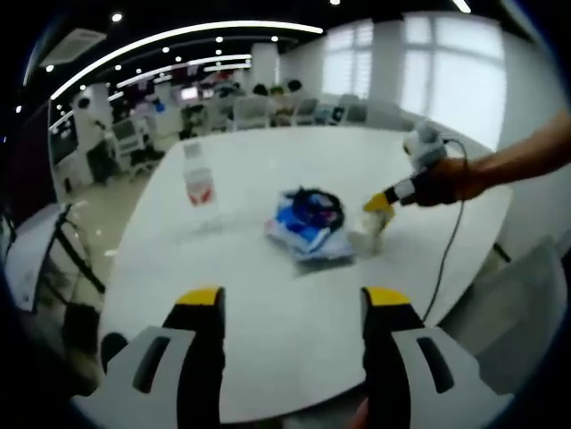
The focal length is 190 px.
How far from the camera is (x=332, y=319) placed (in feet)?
0.738

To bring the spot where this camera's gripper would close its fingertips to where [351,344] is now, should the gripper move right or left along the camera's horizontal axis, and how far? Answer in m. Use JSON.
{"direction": "right", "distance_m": 0.081}

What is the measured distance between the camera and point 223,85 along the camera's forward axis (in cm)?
440.3

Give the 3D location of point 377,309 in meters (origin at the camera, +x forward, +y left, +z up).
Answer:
(0.080, -0.044, -0.051)

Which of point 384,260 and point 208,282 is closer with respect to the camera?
point 208,282

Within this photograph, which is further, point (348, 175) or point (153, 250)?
point (348, 175)

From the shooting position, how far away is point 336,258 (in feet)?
1.035

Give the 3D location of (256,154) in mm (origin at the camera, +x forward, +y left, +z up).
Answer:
(709, 136, 219)

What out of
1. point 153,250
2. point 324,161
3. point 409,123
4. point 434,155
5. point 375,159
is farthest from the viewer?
point 409,123

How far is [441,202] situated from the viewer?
9.94 inches

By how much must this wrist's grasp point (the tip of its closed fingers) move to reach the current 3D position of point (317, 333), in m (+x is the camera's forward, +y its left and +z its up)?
(0.084, -0.036, -0.110)

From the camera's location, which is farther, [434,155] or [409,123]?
[409,123]

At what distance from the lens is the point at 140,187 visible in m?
1.943

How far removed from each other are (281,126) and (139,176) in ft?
7.706

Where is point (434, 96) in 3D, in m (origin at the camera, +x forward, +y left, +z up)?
(1.632, -1.899, 1.522)

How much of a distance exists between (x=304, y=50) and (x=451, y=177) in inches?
235.72

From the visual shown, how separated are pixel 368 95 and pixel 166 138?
4.429m

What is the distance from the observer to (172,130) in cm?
371.2

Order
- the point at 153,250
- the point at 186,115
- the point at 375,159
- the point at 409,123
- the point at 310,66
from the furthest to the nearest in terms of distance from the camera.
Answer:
the point at 310,66, the point at 186,115, the point at 409,123, the point at 375,159, the point at 153,250

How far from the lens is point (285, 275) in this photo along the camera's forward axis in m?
0.285

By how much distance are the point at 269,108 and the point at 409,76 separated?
215.1 centimetres

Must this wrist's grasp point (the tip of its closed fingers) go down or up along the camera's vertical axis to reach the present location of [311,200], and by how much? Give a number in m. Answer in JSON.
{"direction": "up", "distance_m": 0.070}

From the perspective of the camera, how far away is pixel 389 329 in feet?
0.210

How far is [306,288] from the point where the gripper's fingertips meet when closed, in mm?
160

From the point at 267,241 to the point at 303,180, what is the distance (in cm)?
25.2

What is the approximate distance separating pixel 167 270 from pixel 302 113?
2.726 metres

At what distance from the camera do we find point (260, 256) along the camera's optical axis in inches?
12.38
